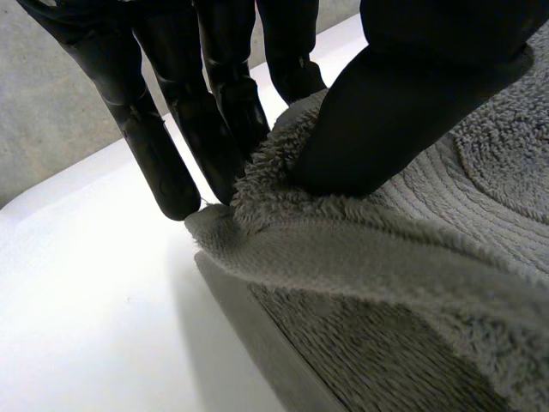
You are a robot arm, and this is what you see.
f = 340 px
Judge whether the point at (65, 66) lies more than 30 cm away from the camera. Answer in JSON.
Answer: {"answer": true}
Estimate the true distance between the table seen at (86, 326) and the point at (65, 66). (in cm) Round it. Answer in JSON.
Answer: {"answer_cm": 47}
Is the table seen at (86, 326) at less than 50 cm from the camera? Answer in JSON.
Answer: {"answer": true}
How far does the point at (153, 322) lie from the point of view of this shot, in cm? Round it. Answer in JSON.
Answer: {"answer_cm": 19}
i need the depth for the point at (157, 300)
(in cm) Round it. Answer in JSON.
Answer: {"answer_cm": 21}
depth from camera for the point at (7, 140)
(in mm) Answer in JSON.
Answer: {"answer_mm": 527}
